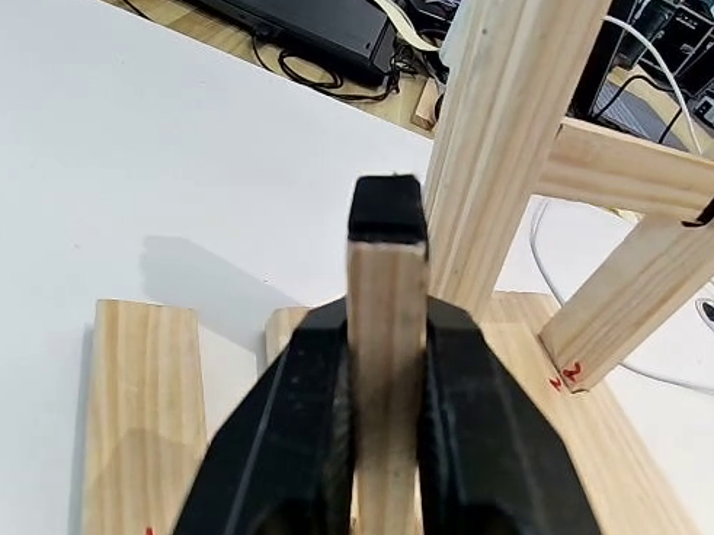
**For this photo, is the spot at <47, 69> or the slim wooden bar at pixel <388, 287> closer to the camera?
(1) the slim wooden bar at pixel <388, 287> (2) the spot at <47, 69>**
(1) the slim wooden bar at pixel <388, 287>

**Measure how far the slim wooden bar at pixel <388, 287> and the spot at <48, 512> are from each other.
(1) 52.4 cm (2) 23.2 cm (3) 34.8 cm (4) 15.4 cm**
(4) 15.4 cm

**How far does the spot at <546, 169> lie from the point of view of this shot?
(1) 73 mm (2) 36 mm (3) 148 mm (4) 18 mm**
(3) 148 mm

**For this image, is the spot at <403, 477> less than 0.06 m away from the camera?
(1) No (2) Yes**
(1) No

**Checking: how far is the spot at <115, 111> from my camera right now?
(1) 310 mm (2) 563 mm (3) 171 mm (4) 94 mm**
(1) 310 mm

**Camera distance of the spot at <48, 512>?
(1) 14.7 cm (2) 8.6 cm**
(1) 14.7 cm

